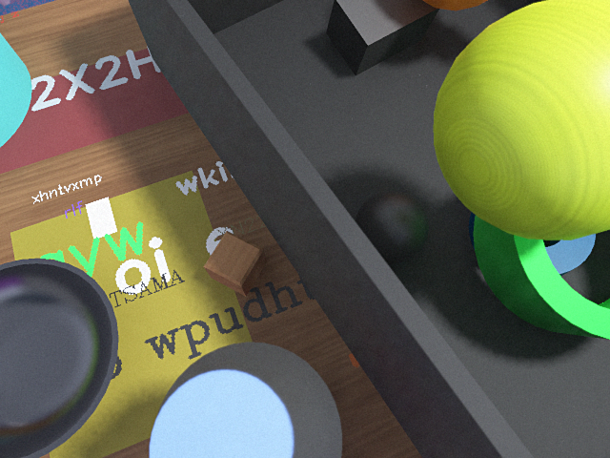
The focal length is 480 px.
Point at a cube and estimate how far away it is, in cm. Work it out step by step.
Position in the image: (235, 263)
Edge pixels: (214, 250), (258, 275)
Apparent size = √((258 − 214)² + (275 − 250)²) = 51 px
True size ≈ 2.8 cm
Distance = focal length × true size ÷ apparent size = 480 × 2.8 ÷ 51 = 26.4 cm
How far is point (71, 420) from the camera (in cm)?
23.3
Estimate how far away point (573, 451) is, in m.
0.236
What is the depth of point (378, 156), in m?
0.301
